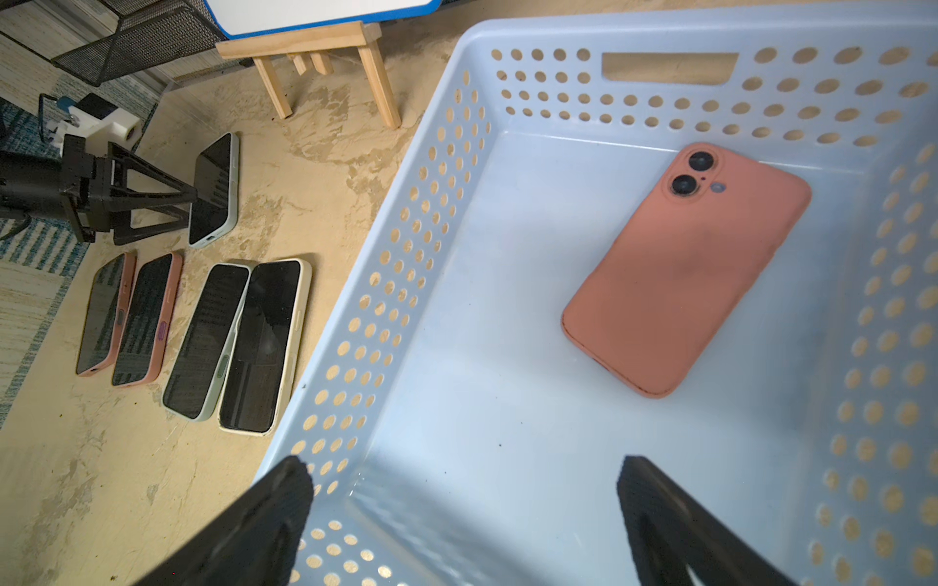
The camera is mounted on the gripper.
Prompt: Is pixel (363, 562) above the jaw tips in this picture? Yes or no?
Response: no

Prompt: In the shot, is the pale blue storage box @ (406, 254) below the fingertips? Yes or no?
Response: no

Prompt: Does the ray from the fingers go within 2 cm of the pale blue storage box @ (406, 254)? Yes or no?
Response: no

